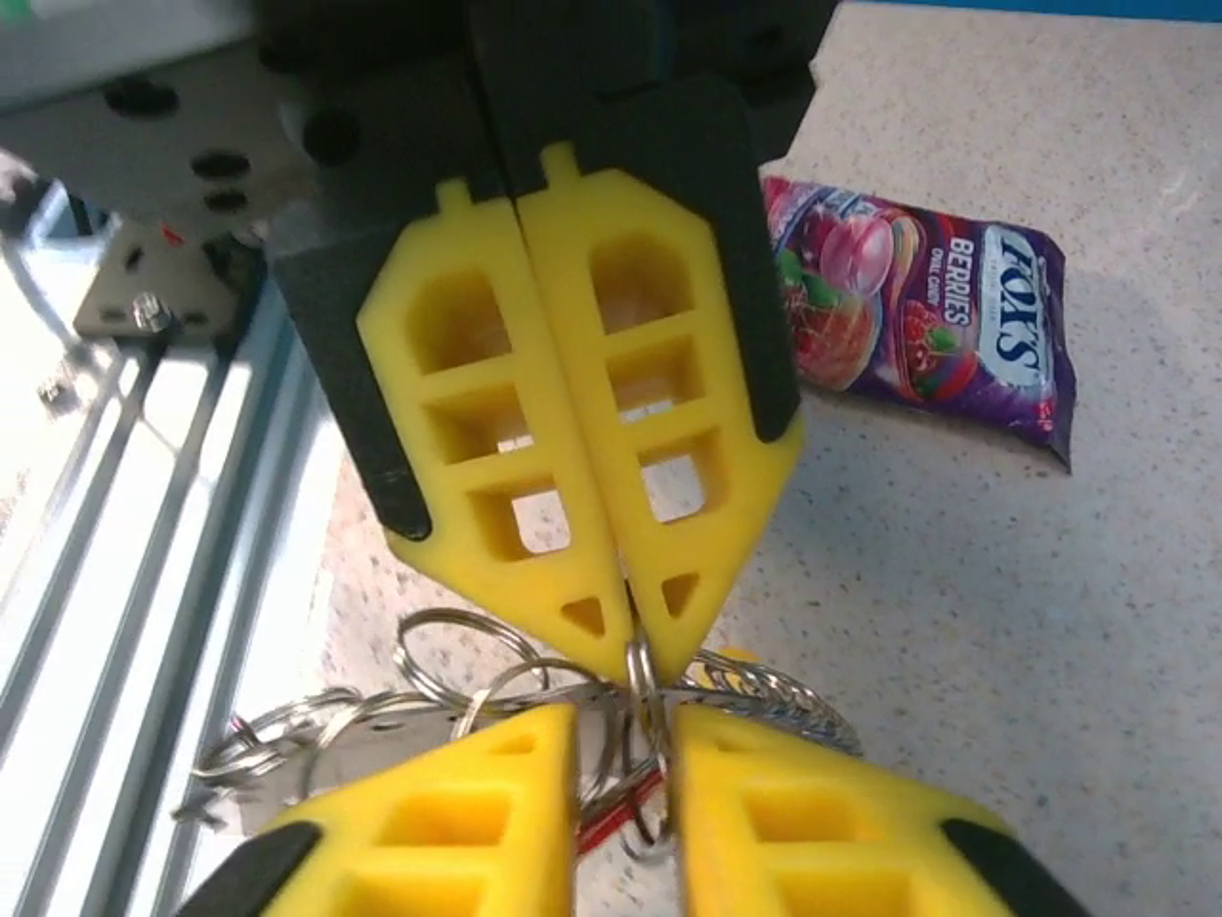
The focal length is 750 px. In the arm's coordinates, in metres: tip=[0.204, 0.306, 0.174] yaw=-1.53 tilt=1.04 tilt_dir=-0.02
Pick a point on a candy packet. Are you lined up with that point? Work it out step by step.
Candy packet: at (927, 310)
Where the gripper would land if lowered vertically: (577, 865)
Error right in the picture ≈ 0.147 m
Error up in the picture ≈ 0.212 m
Picture right, in the arm's axes = (cos(yaw), sin(yaw)) = (cos(-1.53), sin(-1.53)) = (0.041, -0.999)
Picture up, in the arm's axes = (-sin(yaw), cos(yaw)) = (0.999, 0.041)
Move = error right · picture right + error up · picture up = 0.147 · (0.041, -0.999) + 0.212 · (0.999, 0.041) = (0.218, -0.138) m
New position = tip + move = (0.204, 0.306) + (0.218, -0.138) = (0.422, 0.168) m
Length of the move = √(0.218² + (-0.138)²) = 0.258 m
Lined up (within 0.02 m)? 0.258 ≥ 0.02, so no
